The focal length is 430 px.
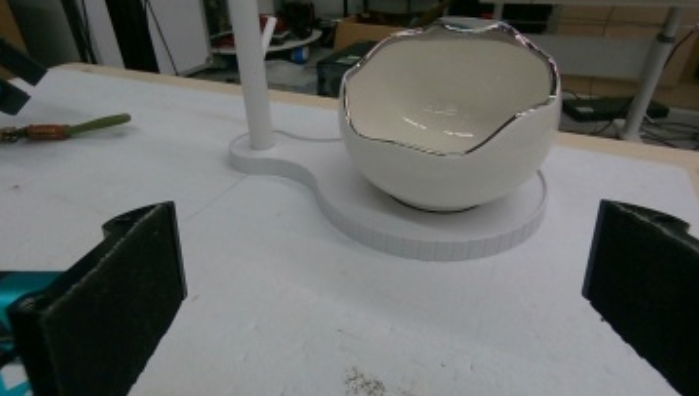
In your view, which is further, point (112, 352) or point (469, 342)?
point (469, 342)

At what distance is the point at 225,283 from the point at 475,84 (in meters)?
0.21

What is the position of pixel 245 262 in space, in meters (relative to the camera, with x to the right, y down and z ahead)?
(-0.065, 0.040, 0.261)

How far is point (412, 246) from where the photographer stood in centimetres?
25.9

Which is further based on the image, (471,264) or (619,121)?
(619,121)

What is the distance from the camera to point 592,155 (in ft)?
1.21

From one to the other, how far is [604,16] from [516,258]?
6.840ft

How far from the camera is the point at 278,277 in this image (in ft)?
0.82

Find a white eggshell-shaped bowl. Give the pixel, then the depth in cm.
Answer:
[452,121], 31.6 cm

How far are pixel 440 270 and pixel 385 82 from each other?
0.463ft

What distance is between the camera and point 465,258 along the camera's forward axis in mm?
260

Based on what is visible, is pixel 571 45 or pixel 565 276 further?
pixel 571 45

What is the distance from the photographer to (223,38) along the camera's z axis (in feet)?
8.26

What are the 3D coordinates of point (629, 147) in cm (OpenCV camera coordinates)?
(25.8, -4.7, 39.6)

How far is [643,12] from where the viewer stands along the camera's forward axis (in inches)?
70.91

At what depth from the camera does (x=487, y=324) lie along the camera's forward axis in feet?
0.72

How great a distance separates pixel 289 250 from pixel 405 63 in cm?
15.7

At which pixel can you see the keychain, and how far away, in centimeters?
(41, 131), 40.5 centimeters

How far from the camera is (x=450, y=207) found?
0.26 metres
